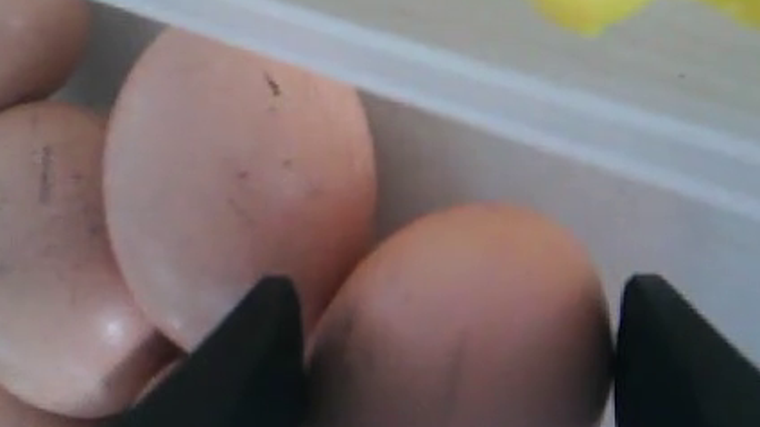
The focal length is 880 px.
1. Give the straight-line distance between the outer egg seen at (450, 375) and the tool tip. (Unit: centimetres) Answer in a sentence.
Measured from the fingertips, the outer egg seen at (450, 375) is 1.2 cm away.
